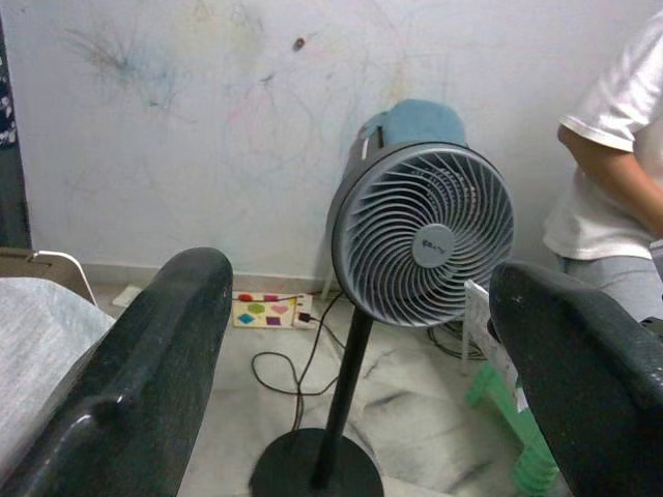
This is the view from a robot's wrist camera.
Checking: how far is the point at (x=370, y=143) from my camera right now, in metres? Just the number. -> 1.283
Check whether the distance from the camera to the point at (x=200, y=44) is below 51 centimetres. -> Nope
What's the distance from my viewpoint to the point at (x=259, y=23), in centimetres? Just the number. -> 114.9
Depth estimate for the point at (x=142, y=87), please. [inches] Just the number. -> 44.9
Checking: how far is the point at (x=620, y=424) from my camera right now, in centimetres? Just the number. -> 6.1
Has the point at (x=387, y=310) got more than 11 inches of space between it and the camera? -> Yep
